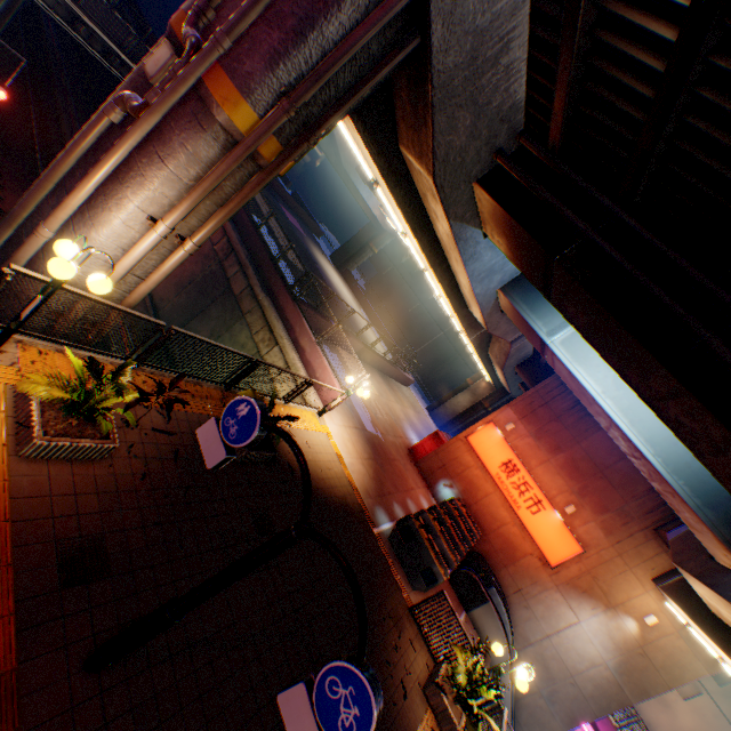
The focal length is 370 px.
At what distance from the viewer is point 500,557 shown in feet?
56.7

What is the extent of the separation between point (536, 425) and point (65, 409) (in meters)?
18.2

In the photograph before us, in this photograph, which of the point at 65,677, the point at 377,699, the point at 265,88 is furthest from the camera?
the point at 265,88

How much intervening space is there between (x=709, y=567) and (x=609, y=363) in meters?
7.17

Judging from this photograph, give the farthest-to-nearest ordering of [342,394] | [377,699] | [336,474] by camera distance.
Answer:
[342,394] → [336,474] → [377,699]

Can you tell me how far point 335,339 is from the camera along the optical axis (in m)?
20.8

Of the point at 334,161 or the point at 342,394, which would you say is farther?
the point at 334,161

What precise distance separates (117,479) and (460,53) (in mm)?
8283

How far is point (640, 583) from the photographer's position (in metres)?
15.1

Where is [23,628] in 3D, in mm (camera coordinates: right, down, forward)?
(-3568, 2746, 3812)

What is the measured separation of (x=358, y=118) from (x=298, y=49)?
88.7 inches

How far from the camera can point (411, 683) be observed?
27.9 feet

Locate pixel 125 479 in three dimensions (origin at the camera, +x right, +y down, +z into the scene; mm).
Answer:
(-3759, 1777, 5715)

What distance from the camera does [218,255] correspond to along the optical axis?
723 inches

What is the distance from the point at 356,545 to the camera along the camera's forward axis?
33.2 ft

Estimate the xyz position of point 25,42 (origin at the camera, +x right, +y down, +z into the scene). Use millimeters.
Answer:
(-26772, -25422, 28797)

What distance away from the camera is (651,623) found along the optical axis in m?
14.3

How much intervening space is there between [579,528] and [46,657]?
1844 cm

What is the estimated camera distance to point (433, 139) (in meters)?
6.47

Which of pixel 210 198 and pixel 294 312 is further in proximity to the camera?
pixel 294 312

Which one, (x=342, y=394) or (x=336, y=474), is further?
(x=342, y=394)

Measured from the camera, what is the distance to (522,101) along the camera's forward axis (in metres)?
6.70

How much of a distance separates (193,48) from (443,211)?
5217mm
